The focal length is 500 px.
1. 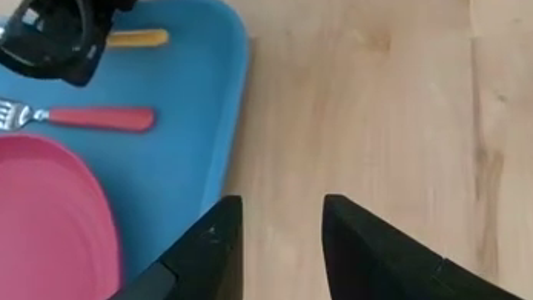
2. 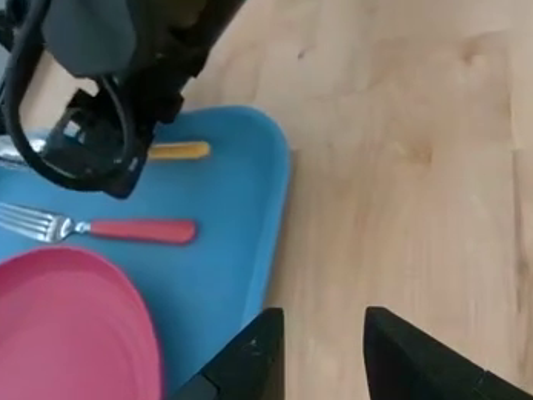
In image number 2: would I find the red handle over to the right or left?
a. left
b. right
a
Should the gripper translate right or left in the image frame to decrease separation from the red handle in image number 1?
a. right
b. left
b
